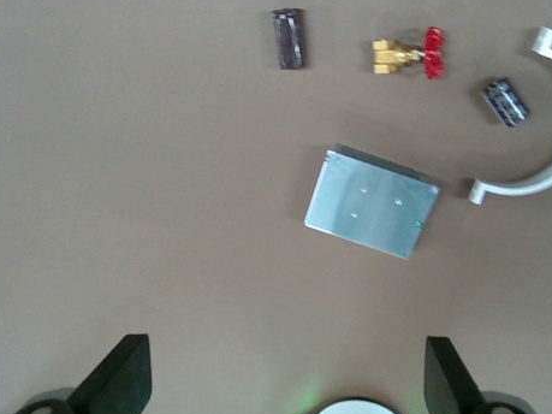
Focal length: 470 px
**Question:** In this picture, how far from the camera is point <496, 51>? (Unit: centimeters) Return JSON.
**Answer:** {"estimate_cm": 47}

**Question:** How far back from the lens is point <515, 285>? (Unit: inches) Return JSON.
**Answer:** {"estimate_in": 22}

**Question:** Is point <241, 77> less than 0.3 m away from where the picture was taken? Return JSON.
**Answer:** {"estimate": false}

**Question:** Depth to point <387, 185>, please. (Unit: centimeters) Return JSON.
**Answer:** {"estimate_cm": 51}

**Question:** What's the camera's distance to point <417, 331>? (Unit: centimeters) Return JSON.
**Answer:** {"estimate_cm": 63}

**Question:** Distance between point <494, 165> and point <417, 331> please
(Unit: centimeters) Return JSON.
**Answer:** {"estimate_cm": 25}

